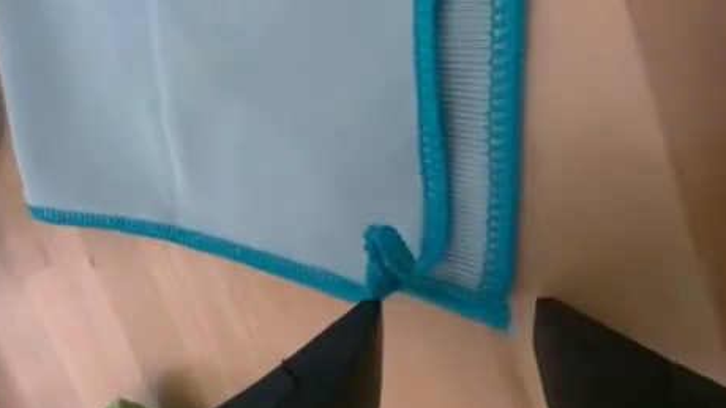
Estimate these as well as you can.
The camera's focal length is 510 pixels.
The z-distance from the camera to the surface at (56,353) is 30 centimeters.
Of the surface at (213,170) and the surface at (565,300), nearest the camera position is the surface at (565,300).
Between the surface at (520,389) and the surface at (213,170), the distance is 11 centimeters.
Seen from the camera, the surface at (101,30) lies at a depth of 18 centimeters.
The camera sees the surface at (357,33) at a depth of 11 centimeters.
Measured from the camera, the surface at (49,11) is 19 centimeters away.
